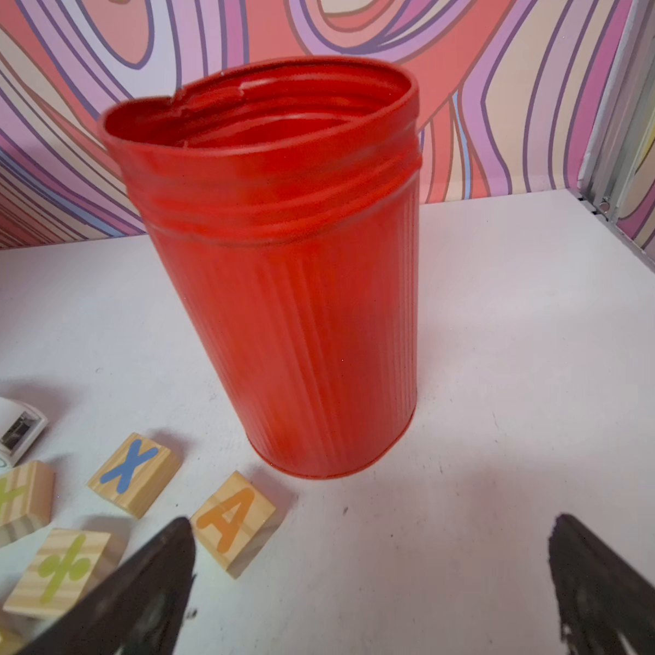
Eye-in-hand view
What's the move from fingertips to the division-sign block at (78,555), per gripper axis? Roughly is fine. Say it as you would aloud.
Answer:
thirteen centimetres left, then seven centimetres down, then four centimetres forward
Measure how far the red cup at (271,165) is from the gripper's fingertips. Roughly is fine. Say it as you would aloud.
Answer:
nine centimetres
